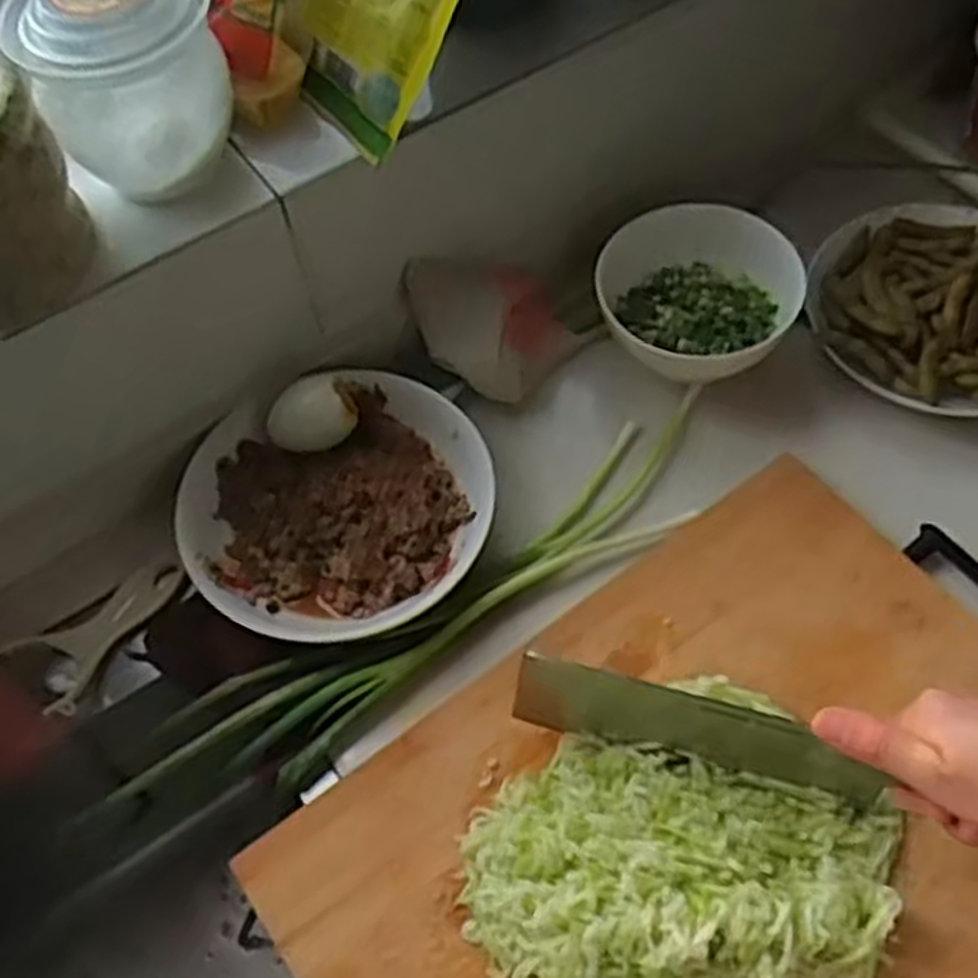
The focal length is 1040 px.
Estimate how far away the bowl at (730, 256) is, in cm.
69.0
